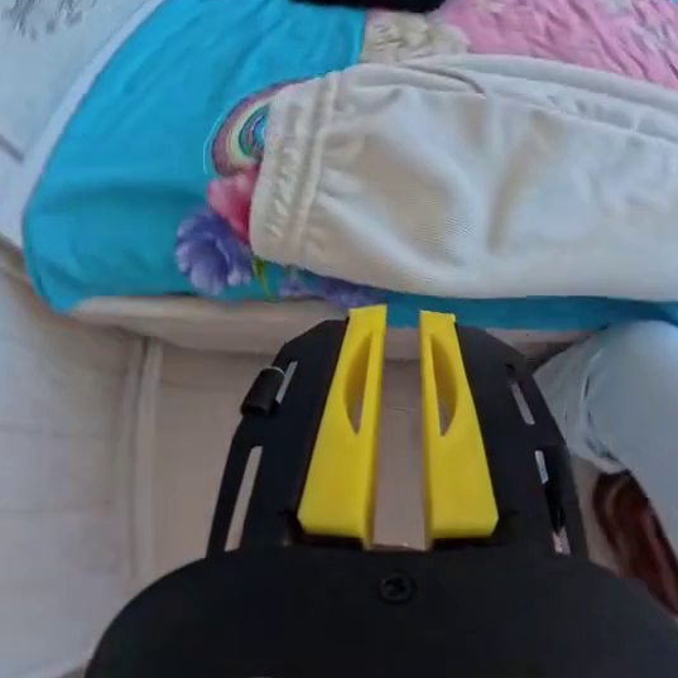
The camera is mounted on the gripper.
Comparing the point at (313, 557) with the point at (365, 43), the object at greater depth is the point at (365, 43).
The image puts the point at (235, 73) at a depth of 39.1 cm.
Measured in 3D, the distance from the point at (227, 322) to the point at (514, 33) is 54.1 cm.
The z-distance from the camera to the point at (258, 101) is 36.6 cm.
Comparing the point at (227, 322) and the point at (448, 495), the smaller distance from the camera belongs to the point at (448, 495).
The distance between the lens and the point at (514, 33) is 34.0 cm.
